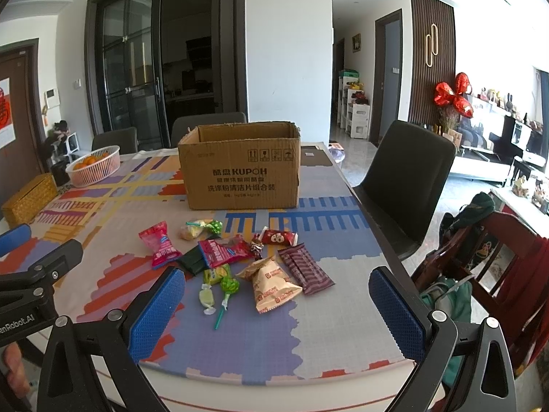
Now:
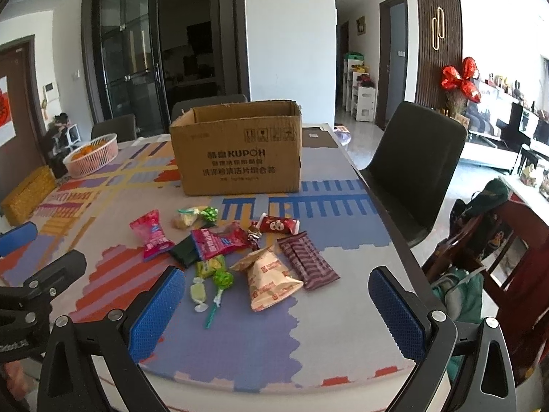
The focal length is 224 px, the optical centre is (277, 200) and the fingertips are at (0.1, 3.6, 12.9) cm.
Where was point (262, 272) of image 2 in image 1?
[266, 278]
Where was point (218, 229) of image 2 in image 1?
[223, 240]
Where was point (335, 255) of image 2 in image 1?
[330, 264]
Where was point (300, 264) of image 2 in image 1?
[299, 272]
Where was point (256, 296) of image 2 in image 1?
[261, 299]
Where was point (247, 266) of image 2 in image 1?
[252, 273]
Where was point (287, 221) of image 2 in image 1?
[286, 234]
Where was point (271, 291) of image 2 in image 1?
[273, 295]
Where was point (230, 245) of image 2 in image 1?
[235, 255]
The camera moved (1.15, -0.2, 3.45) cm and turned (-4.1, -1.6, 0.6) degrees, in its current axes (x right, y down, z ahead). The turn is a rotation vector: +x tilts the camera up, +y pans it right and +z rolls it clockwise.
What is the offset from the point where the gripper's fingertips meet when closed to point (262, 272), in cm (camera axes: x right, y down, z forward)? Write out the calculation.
Match in image 1: (266, 278)
Lens distortion: too large to triangulate
Depth by eye ≈ 23.7 cm
Right of the camera ≈ -1.6 cm
Down from the camera ≈ 7.9 cm
Offset = (right, down, depth) - fingertips = (-1.6, 7.9, 23.7) - (0.1, 3.6, 12.9) = (-1.7, 4.3, 10.8) cm
Between the fingers? no
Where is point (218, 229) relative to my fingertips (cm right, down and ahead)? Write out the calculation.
Match in image 1: (223, 240)
Lens distortion: too large to triangulate
Depth by eye ≈ 31.9 cm
Right of the camera ≈ -8.7 cm
Down from the camera ≈ 4.1 cm
Offset = (right, down, depth) - fingertips = (-8.7, 4.1, 31.9) - (0.1, 3.6, 12.9) = (-8.8, 0.5, 19.0) cm
Between the fingers? no
